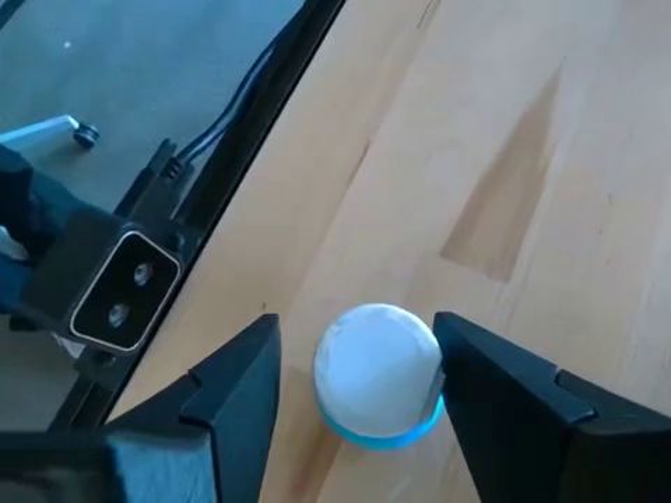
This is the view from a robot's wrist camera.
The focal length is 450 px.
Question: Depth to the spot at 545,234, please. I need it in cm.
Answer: 20.1cm

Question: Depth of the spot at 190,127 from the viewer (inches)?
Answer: 49.2in

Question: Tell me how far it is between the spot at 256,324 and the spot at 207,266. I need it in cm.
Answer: 12.2cm

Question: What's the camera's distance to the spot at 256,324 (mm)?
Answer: 97mm

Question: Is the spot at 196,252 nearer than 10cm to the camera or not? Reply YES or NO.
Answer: NO

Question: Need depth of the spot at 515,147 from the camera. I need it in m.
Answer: 0.217m

